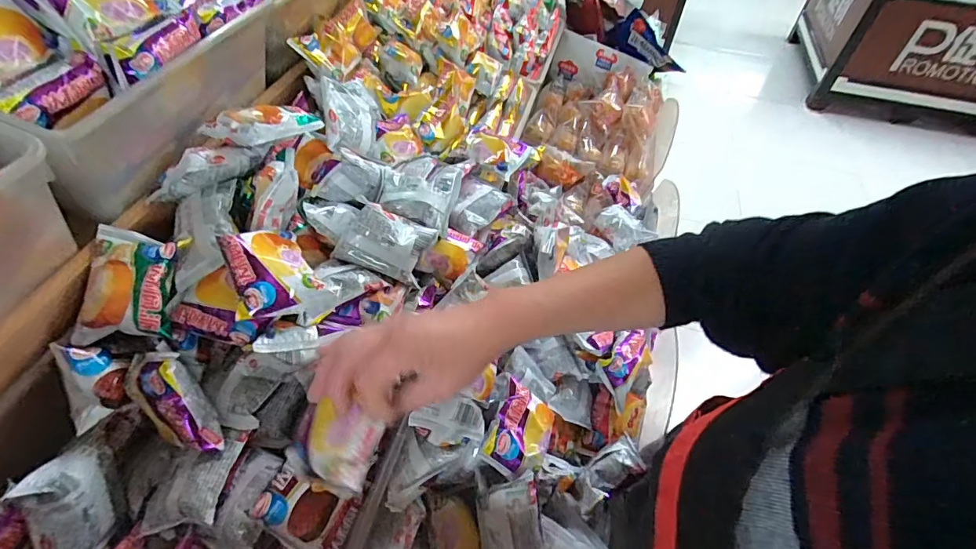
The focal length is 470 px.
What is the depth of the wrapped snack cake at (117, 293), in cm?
40.7
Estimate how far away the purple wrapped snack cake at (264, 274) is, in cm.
41.5
